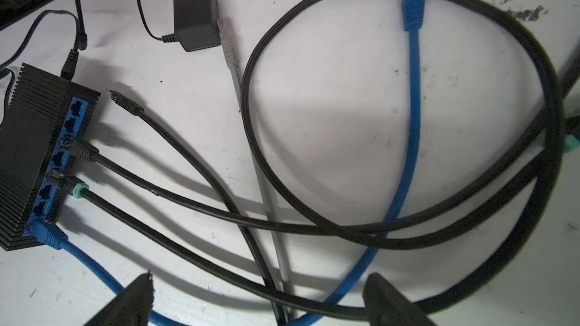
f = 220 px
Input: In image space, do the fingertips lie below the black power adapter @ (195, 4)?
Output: Yes.
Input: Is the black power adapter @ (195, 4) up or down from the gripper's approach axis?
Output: For pointing at the black power adapter @ (195, 4), the required vertical shift in gripper coordinates is up.
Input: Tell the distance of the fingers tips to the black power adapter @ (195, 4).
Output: Around 20.3 centimeters to the black power adapter @ (195, 4).
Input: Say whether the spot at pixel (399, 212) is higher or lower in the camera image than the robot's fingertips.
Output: In the camera image, the spot at pixel (399, 212) appears higher than the robot's fingertips.
